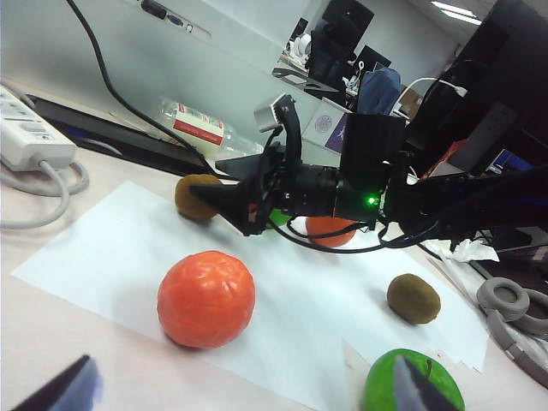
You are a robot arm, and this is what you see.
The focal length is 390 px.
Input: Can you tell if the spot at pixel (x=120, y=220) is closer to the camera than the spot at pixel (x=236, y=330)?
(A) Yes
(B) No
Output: B
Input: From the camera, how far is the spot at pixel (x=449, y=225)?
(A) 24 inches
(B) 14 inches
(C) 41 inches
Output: B
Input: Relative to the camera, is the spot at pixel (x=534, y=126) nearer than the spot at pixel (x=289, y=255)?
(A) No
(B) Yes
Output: A
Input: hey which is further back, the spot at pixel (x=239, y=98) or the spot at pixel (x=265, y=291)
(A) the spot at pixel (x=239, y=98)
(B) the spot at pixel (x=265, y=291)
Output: A
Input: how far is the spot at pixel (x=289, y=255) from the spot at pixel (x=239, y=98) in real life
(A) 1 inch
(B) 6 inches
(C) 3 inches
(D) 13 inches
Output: D
